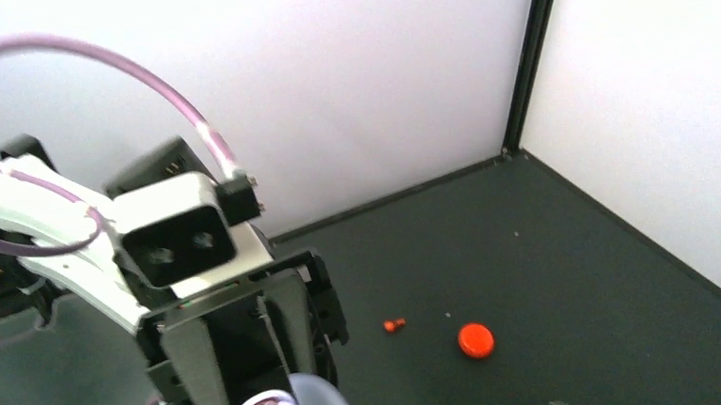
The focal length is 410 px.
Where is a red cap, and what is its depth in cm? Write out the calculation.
Location: (478, 341)
Endpoints: (459, 341), (493, 341)
Span in the image = 493 - 459 = 34 px
Actual span ~ 5.0 cm
Distance from the camera = focal length * actual span / span in the image = 410 * 5.0 / 34 = 60.3 cm
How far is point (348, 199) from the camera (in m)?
0.920
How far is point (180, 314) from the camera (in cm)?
20.3
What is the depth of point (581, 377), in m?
0.557
